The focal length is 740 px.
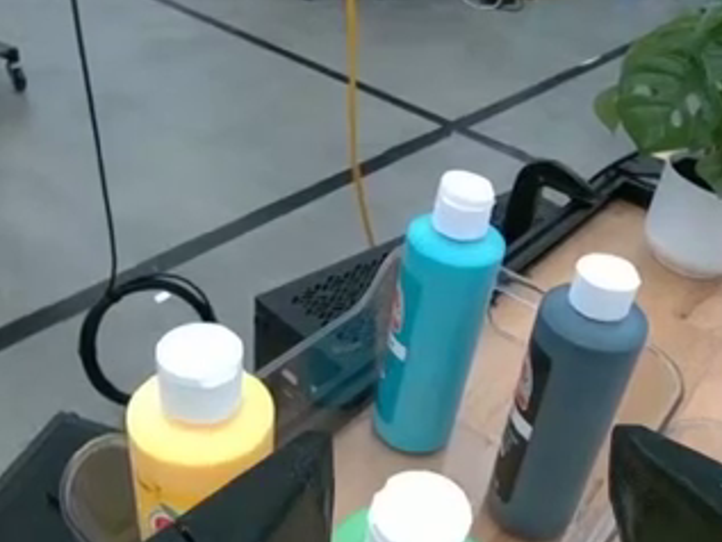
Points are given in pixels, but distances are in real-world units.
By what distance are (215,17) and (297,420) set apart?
3.51 metres

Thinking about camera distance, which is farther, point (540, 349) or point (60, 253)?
point (60, 253)

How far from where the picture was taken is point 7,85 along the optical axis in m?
2.77

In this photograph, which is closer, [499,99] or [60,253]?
[60,253]

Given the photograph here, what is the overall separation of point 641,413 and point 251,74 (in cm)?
285.3

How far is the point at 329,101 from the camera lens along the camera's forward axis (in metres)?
3.00

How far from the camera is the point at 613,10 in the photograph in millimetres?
4589

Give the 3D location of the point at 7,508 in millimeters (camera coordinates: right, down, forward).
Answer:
(-381, 258, 796)

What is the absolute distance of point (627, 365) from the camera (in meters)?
0.32

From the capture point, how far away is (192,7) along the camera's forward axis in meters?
3.68

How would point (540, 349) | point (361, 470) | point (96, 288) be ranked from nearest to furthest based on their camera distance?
point (540, 349) → point (361, 470) → point (96, 288)

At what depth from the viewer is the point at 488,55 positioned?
3.64m

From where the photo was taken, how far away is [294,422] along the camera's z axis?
43.1 centimetres

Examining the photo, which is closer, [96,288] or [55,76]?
[96,288]

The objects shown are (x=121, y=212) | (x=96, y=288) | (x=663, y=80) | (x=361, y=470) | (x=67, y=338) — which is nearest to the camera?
(x=361, y=470)

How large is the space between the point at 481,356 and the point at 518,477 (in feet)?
0.50

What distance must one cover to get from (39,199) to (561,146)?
73.41 inches

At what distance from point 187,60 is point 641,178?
2738 millimetres

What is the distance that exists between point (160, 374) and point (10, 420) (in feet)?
4.78

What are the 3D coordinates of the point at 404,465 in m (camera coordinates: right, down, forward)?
(0.026, 0.115, 0.428)

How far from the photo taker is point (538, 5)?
175.15 inches

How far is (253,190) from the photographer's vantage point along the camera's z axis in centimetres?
237.1

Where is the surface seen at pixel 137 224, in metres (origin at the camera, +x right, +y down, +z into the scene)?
(-0.633, -0.130, 2.142)
